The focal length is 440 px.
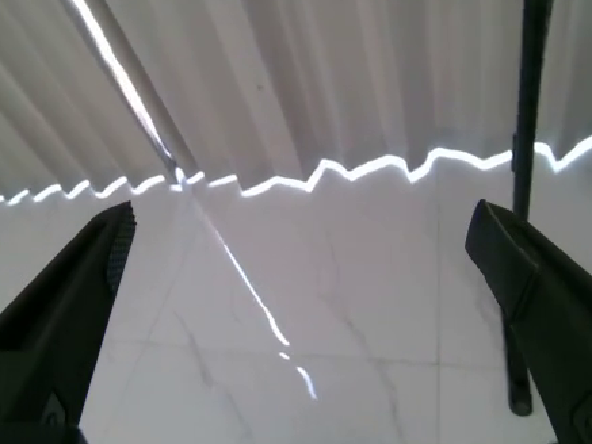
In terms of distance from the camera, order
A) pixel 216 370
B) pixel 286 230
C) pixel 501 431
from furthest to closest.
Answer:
pixel 286 230 → pixel 216 370 → pixel 501 431

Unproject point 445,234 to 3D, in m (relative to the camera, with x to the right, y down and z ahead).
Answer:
(0.371, 0.033, 1.133)

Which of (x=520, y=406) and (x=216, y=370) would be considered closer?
(x=520, y=406)

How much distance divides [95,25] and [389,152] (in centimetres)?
88.8

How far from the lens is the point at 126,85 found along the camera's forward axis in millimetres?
1283

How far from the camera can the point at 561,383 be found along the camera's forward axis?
16.0cm

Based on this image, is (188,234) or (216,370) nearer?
(216,370)

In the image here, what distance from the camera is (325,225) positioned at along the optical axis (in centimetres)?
124.0

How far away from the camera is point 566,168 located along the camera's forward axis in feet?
3.81

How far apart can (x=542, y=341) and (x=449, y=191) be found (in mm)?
1093

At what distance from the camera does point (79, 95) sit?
4.354 feet

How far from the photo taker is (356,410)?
0.92m

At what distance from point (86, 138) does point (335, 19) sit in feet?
3.04

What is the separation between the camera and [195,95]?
1.26 metres

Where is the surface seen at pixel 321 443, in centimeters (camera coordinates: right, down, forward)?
(5.1, 45.1, 89.1)

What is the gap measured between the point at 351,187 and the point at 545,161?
503 millimetres

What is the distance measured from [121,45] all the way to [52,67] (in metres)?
0.25

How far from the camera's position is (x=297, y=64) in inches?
45.82

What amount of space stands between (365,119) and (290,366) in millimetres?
693

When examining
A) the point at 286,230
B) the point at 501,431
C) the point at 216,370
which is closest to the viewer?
the point at 501,431

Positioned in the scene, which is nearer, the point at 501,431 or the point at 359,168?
the point at 501,431

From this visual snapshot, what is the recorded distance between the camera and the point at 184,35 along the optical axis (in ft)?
3.71

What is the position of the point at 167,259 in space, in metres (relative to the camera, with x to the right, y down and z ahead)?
(-0.391, 0.113, 1.306)
